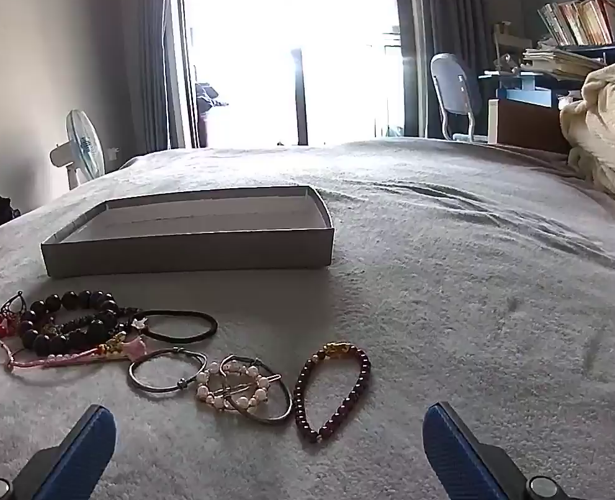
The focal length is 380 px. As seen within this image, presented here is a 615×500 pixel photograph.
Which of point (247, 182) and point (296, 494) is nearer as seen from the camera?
point (296, 494)

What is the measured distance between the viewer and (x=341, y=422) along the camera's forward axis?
171mm

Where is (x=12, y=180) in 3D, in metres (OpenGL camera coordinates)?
(-1.411, 0.401, -1.441)

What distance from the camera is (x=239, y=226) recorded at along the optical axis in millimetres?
465

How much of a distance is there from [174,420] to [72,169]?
79.79 inches

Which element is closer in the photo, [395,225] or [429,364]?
[429,364]

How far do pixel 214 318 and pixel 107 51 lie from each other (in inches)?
107.02

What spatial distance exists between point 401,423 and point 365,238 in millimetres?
267

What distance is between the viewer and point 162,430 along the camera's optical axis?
15.3cm

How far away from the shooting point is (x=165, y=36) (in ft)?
7.42

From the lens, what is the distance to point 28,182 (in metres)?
1.55

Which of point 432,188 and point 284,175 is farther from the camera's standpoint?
point 284,175

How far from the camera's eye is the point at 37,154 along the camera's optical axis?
5.284 ft

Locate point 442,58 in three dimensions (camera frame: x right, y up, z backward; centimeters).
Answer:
(57.0, 80.7, -137.8)

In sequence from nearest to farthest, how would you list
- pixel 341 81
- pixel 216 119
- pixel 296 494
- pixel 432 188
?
pixel 296 494, pixel 432 188, pixel 341 81, pixel 216 119

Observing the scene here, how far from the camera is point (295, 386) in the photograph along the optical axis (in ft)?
0.64

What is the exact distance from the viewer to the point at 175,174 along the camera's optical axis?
2.792 feet

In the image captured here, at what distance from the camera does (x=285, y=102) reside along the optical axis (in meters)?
2.88

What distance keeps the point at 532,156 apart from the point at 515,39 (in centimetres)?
161.2

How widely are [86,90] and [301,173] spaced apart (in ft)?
6.60

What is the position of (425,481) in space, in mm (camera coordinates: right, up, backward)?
(52, -93, -132)

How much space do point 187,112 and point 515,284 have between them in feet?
9.24

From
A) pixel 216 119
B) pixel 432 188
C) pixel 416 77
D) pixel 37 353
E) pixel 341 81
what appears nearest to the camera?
pixel 37 353
